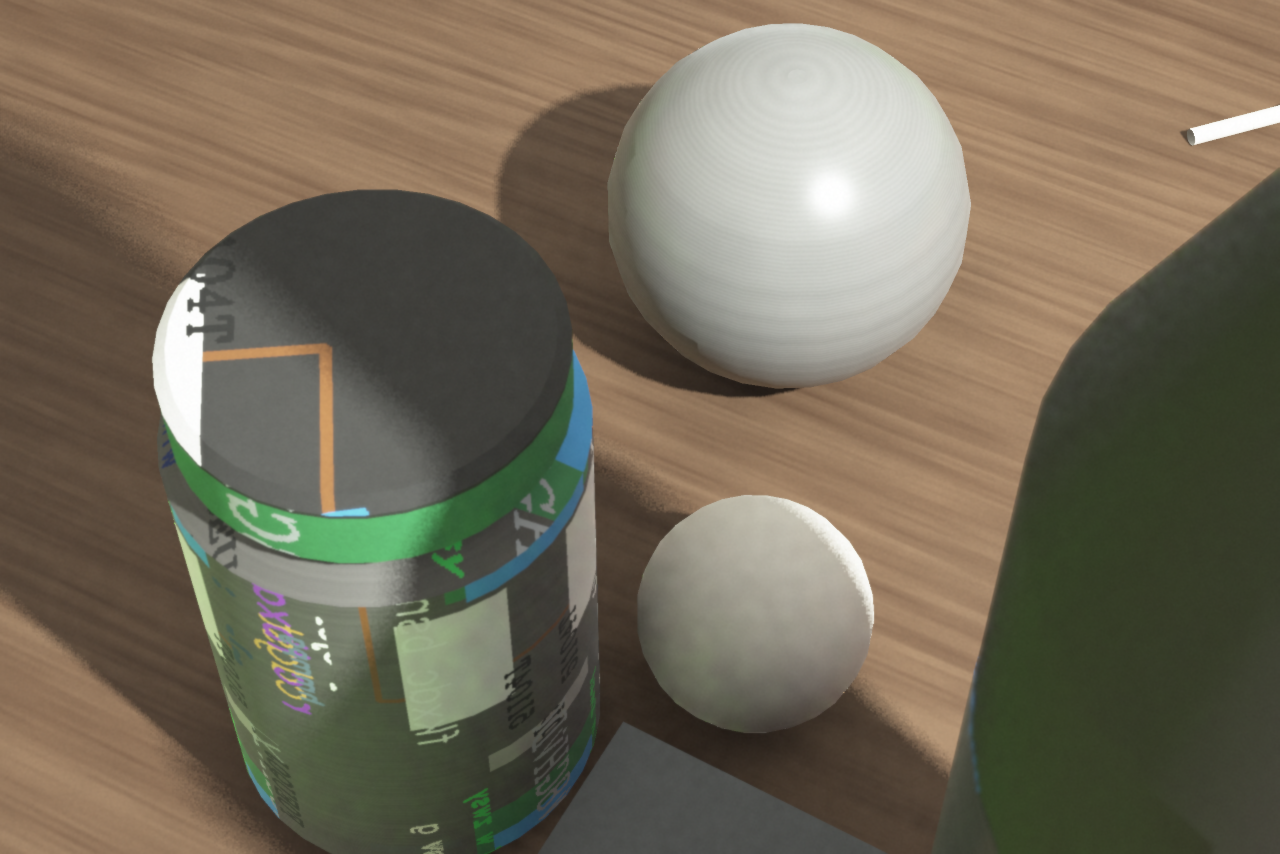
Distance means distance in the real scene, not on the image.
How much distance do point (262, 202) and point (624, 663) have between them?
0.132 meters

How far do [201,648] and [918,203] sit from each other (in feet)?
0.486

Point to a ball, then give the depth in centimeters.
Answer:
[755, 614], 35.9 centimeters

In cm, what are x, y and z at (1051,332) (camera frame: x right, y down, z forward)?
(8.1, -1.9, 44.1)

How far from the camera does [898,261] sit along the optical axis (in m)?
0.389

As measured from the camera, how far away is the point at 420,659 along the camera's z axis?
31.4 centimetres

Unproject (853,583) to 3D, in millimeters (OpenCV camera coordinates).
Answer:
(35, 26, 368)

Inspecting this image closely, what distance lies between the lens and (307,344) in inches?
11.93

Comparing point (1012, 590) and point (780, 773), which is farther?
point (780, 773)

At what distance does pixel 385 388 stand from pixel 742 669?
9.1 cm

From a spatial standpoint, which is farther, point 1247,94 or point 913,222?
point 1247,94

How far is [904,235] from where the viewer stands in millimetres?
389

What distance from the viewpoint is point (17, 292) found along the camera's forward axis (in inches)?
17.58

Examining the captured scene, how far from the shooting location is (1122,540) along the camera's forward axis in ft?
0.574

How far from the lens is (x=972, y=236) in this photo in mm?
455

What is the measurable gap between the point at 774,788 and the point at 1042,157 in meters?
0.158

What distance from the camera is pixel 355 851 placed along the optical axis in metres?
0.363

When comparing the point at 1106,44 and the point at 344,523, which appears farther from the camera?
the point at 1106,44
